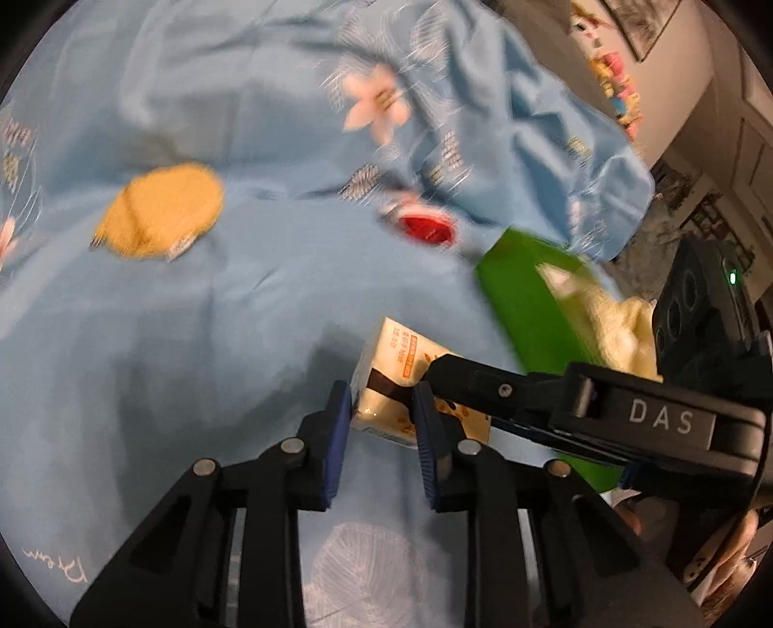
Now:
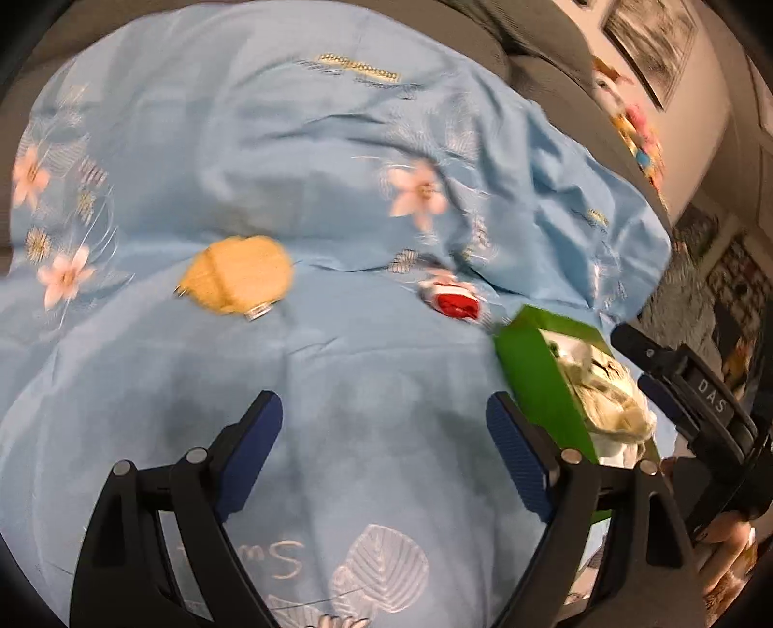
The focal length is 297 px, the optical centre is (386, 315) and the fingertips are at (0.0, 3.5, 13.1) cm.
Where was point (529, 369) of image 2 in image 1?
[518, 300]
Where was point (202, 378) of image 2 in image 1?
[109, 340]
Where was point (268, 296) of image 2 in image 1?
[191, 226]
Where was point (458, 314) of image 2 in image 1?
[428, 239]
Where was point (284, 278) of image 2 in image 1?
[213, 204]
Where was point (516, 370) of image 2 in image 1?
[504, 302]
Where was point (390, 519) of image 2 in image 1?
[364, 512]
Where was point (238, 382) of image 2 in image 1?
[150, 339]
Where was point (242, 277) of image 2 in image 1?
[161, 207]
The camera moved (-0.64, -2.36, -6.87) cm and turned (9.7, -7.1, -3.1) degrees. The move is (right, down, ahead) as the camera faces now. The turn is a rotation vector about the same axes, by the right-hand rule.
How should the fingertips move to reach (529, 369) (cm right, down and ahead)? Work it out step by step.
In image 1: (518, 300)
Lens distortion: too large to triangulate
Estimated depth ≈ 31.2 cm
Right of the camera ≈ 16.5 cm
Down from the camera ≈ 6.2 cm
From the fingertips = (right, down, depth) − fingertips = (16.5, 6.2, 31.2) − (0.0, 3.5, 13.1) = (16.5, 2.7, 18.1) cm
Would closing now pinch that exact spot? no
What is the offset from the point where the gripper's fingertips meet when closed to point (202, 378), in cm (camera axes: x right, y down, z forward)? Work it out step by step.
In image 1: (109, 340)
Lens distortion: too large to triangulate
Estimated depth ≈ 21.8 cm
Right of the camera ≈ -16.0 cm
Down from the camera ≈ 5.4 cm
From the fingertips = (right, down, depth) − fingertips = (-16.0, 5.4, 21.8) − (0.0, 3.5, 13.1) = (-16.0, 1.9, 8.7) cm
Would closing now pinch that exact spot? no
